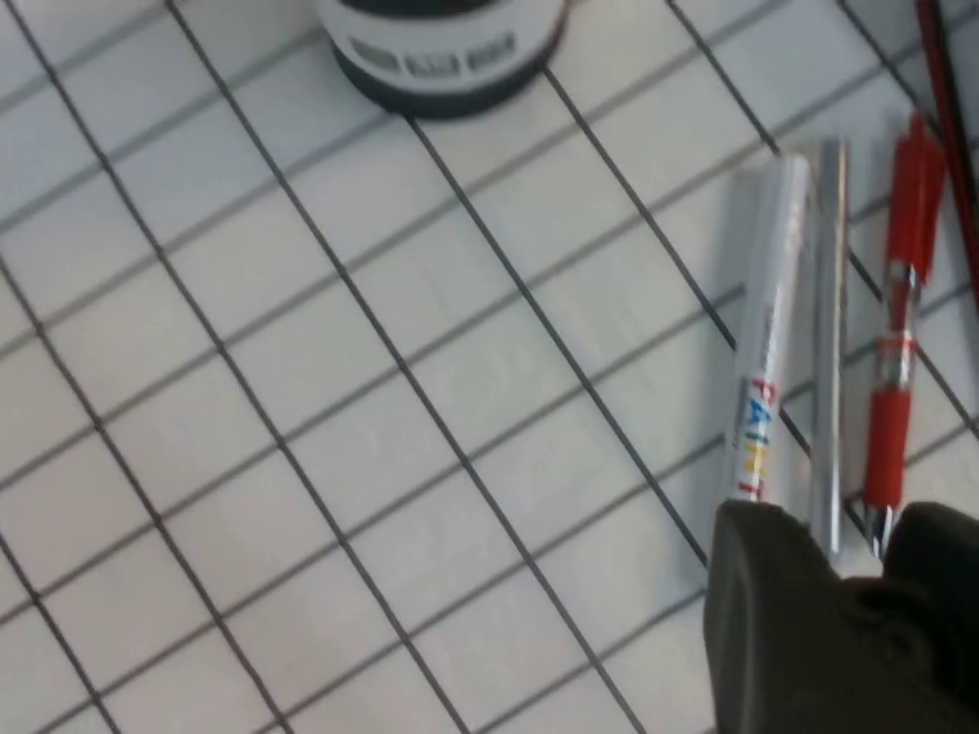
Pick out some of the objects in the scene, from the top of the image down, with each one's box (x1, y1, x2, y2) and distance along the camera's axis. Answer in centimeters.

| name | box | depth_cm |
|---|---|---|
| black and white container | [317, 0, 568, 118] | 26.6 |
| dark red stick | [916, 0, 979, 309] | 30.5 |
| red pen | [864, 113, 945, 558] | 29.8 |
| silver metal rod | [809, 139, 849, 560] | 30.6 |
| white paint marker | [722, 154, 811, 502] | 29.8 |

